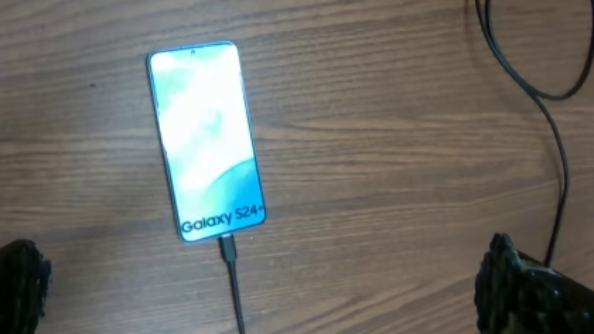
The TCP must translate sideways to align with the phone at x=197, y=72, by 59 mm to the left.
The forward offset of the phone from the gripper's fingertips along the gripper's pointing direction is 282 mm.
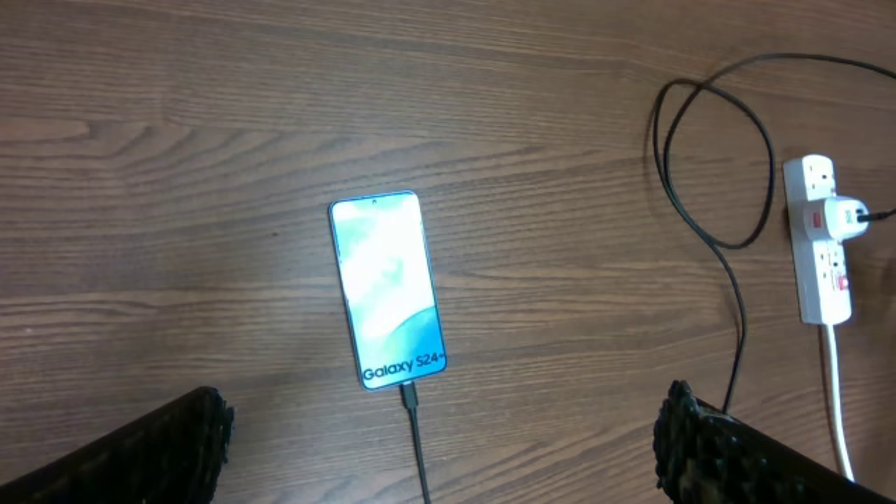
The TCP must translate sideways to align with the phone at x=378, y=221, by 59 mm to the left.
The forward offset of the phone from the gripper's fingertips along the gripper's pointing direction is 282 mm.
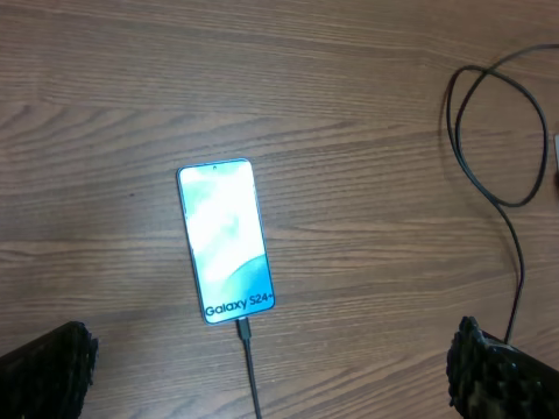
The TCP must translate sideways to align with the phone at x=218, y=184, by 59 mm to the left.
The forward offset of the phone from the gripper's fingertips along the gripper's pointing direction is 282 mm.
